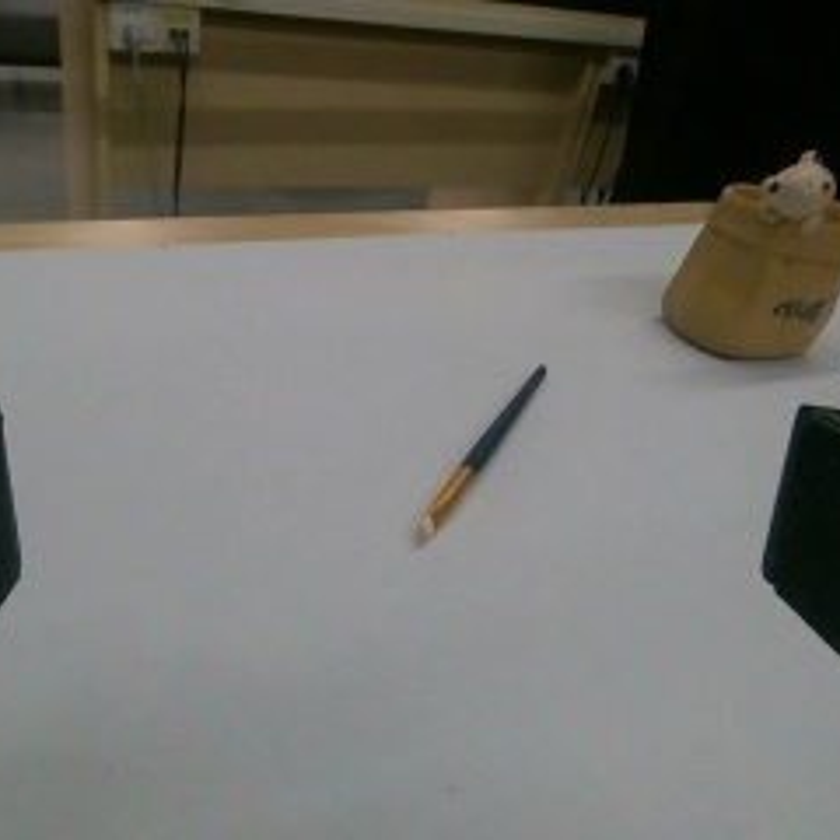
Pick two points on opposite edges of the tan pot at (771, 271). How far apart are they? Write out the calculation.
Physical span ≈ 7.9 cm
Edge pixels: (698, 236), (836, 305)
Span in pixels = sqrt((836 - 698)^2 + (305 - 236)^2) = 154 px
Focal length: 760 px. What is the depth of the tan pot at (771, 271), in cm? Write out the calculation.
Depth = focal length * physical span / span in pixels = 760 * 7.9 / 154 = 39.0 cm
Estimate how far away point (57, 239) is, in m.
0.489
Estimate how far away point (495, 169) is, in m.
1.903
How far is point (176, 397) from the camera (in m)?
0.314
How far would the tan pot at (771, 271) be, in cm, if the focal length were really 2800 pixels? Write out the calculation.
Depth = focal length * physical span / span in pixels = 2800 * 7.9 / 154 = 143.6 cm
